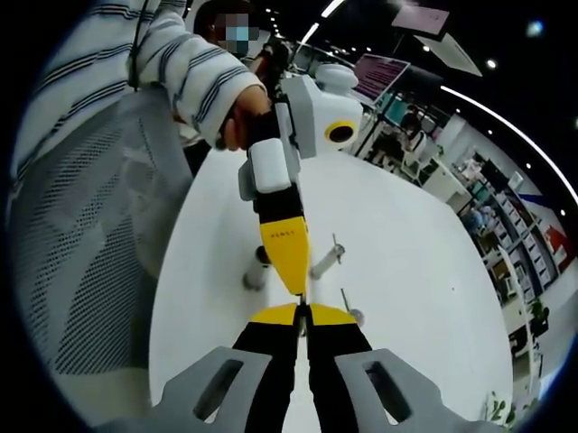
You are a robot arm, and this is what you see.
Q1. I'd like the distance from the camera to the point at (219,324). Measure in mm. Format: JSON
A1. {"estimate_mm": 159}

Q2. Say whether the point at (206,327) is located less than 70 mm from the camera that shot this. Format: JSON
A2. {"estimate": false}

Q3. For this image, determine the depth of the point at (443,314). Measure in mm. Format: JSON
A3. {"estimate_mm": 279}

